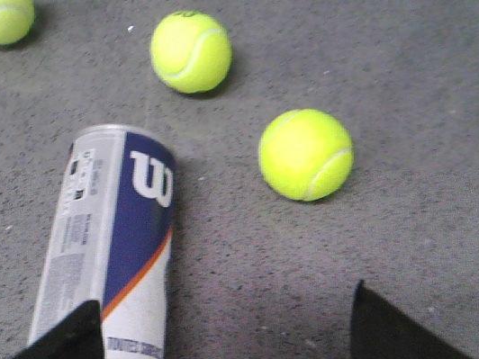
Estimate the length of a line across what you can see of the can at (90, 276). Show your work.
Actual size ≈ 7.0 cm
Endpoints: (42, 273), (165, 281)
Size in pixels = √((165 − 42)² + (281 − 273)²) = 123 px
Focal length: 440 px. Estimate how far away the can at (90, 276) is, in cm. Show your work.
Distance = focal length × actual size / size in pixels = 440 × 7.0 / 123 = 25.0 cm
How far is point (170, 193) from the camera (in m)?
0.297
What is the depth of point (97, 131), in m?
0.290
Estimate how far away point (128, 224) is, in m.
0.260
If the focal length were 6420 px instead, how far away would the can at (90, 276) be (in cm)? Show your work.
Distance = focal length × actual size / size in pixels = 6420 × 7.0 / 123 = 365.4 cm
